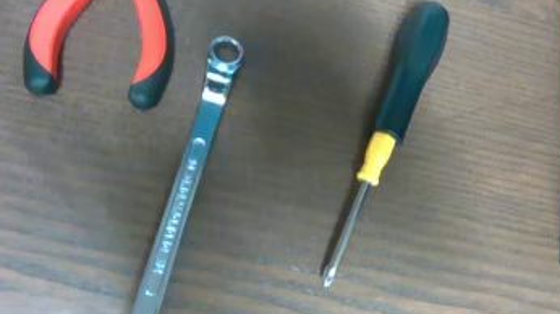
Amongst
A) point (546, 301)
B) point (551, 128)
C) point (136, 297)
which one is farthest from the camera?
point (551, 128)

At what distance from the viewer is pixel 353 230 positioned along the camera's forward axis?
0.24 metres

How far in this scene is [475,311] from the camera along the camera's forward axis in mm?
239

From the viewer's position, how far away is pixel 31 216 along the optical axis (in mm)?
227

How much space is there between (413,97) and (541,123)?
81 mm

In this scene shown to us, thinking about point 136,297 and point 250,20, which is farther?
point 250,20

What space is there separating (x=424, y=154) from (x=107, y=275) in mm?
153

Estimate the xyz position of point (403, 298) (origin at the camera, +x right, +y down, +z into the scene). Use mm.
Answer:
(57, 66, 237)

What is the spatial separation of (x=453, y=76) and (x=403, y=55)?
35 mm

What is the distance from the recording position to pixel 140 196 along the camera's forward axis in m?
0.23

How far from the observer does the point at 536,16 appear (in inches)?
11.23

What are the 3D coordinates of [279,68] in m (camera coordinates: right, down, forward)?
(0.001, -0.042, 0.257)

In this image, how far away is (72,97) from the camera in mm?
241

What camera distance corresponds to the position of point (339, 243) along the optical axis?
237 millimetres

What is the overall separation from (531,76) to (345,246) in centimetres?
14.4

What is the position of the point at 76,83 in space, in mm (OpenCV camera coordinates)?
(-85, -31, 243)

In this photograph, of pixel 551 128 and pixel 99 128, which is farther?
pixel 551 128

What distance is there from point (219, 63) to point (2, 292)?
12.5 centimetres

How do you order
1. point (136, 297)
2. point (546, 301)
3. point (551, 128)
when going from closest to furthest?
point (136, 297) → point (546, 301) → point (551, 128)

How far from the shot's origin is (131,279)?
0.23 m

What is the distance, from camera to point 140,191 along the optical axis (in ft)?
0.77

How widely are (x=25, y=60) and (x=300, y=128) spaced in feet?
0.38

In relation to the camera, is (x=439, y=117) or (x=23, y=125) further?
(x=439, y=117)
